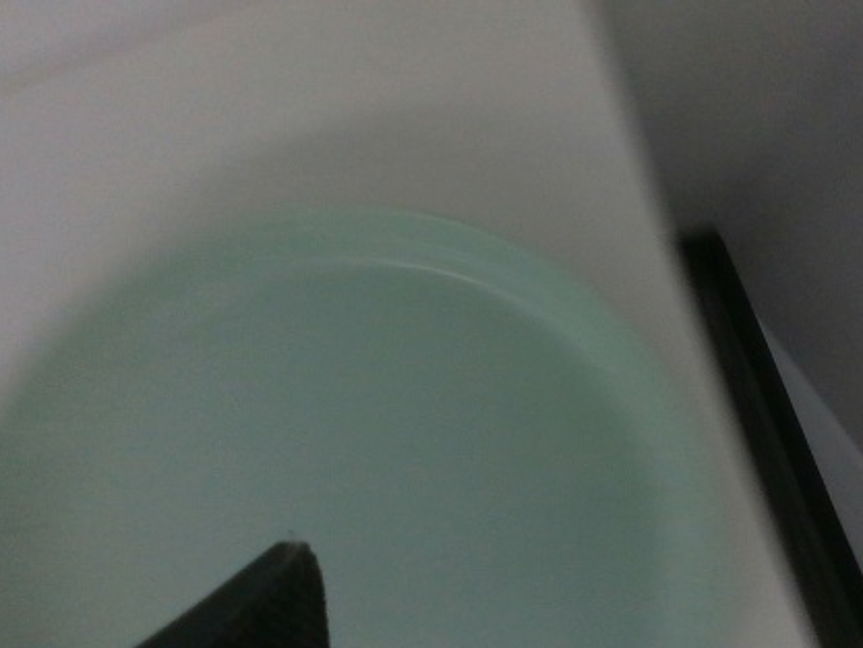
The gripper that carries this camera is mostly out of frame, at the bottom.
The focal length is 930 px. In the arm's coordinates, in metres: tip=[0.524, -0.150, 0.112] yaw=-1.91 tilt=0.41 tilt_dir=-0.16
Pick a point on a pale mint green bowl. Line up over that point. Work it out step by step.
Pale mint green bowl: pixel (350, 384)
Going straight down, the gripper lands at: (617, 519)
Offset right in the image ≈ -0.069 m
Offset up in the image ≈ 0.034 m
Image right, in the arm's axes = (cos(yaw), sin(yaw)) = (cos(-1.91), sin(-1.91)) = (-0.333, -0.943)
Image up, in the arm's axes = (-sin(yaw), cos(yaw)) = (0.943, -0.333)
Move = offset right × image right + offset up × image up = -0.069 × (-0.333, -0.943) + 0.034 × (0.943, -0.333) = (0.055, 0.054) m
Goal = tip + move = (0.524, -0.150) + (0.055, 0.054) = (0.579, -0.096) m
Length of the move = √(0.055² + 0.054²) = 0.077 m
Lined up before the move (within 0.02 m)? 0.077 ≥ 0.02, so no
